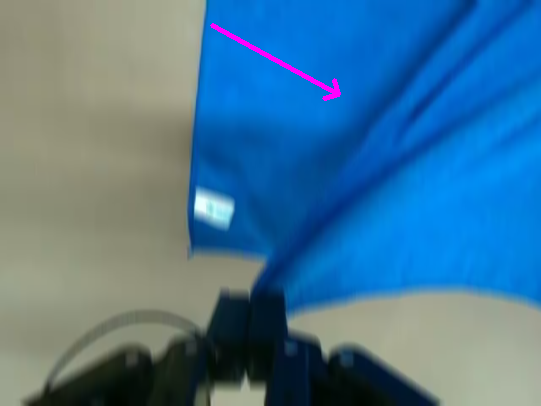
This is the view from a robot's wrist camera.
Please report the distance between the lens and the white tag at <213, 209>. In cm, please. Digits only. 28.2
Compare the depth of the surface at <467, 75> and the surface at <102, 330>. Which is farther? surface at <102, 330>
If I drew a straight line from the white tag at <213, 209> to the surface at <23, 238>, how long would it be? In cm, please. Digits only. 17.9
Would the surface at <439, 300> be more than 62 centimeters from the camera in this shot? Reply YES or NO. NO.
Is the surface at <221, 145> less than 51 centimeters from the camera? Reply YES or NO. YES.
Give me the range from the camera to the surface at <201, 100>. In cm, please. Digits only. 24.7
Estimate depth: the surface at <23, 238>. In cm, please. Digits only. 29.5
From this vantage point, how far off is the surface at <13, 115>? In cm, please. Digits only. 25.2
